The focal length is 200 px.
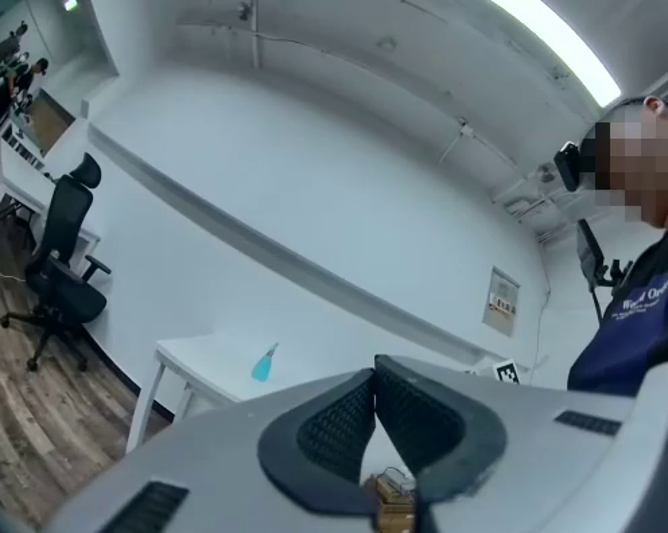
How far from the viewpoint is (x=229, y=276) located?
1.344m

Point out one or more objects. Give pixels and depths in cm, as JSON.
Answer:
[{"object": "white wall", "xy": [338, 222], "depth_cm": 136.8}, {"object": "small paper notice", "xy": [504, 302], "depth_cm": 143.3}]

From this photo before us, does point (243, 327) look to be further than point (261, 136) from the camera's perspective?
No

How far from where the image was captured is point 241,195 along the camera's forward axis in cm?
131.3

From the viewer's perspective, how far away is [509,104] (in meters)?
1.019

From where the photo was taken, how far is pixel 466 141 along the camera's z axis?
1.436m

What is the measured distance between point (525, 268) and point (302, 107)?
2.782m

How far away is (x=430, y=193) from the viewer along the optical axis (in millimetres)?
1566

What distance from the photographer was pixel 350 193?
1.441 m

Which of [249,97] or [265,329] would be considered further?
[249,97]

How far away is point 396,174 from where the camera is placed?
1.556 m

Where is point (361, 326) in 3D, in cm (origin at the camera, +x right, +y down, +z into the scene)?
(18.6, 42.3, 138.9)

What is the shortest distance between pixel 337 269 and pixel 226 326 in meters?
0.810

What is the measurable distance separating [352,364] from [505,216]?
2152 millimetres

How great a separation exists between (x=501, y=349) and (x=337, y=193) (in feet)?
6.147

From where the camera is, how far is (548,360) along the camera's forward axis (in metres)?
1.159

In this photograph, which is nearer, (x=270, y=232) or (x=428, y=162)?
(x=270, y=232)

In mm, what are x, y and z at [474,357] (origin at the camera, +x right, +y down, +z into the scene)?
(1199, 826, 1437)
